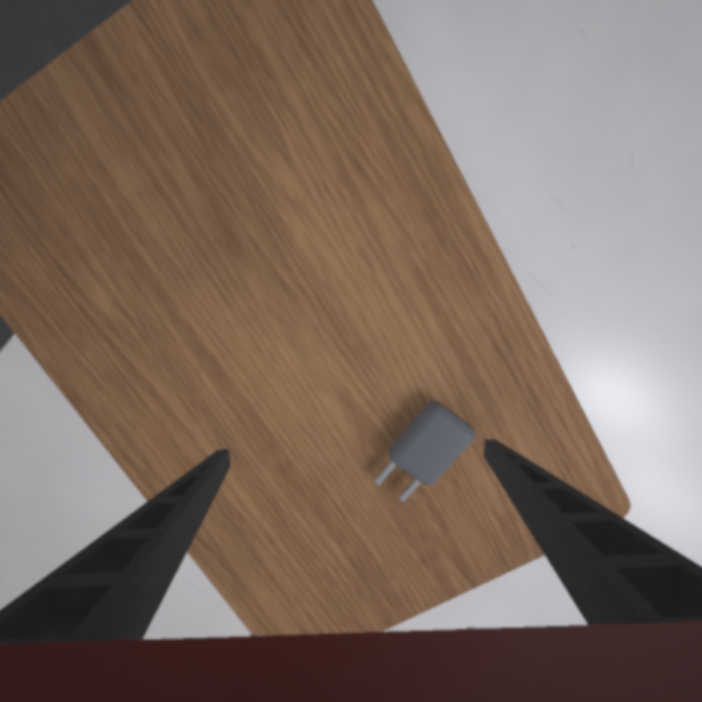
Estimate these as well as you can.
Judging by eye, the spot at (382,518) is 26 cm from the camera.
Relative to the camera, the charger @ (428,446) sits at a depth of 23 cm.
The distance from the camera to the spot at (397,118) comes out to 20 cm.
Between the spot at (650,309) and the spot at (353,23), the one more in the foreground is the spot at (353,23).
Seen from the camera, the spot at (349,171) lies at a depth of 20 cm.
